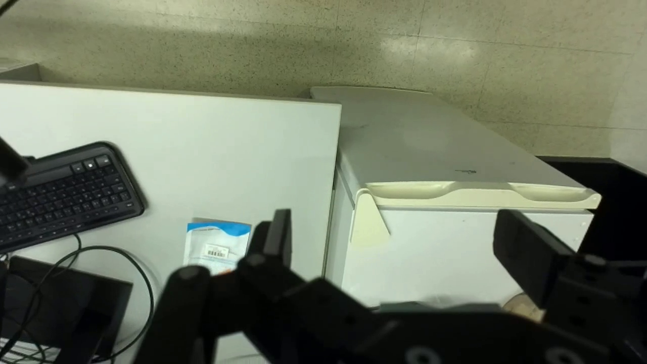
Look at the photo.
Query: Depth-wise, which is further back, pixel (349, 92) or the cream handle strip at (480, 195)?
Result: Pixel (349, 92).
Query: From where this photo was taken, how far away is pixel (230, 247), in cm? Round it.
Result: About 84 cm.
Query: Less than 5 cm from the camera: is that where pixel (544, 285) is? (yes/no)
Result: No.
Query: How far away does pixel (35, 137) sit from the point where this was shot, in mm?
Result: About 693 mm.
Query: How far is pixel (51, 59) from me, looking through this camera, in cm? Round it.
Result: About 132 cm.
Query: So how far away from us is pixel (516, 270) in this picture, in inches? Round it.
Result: About 6 in.
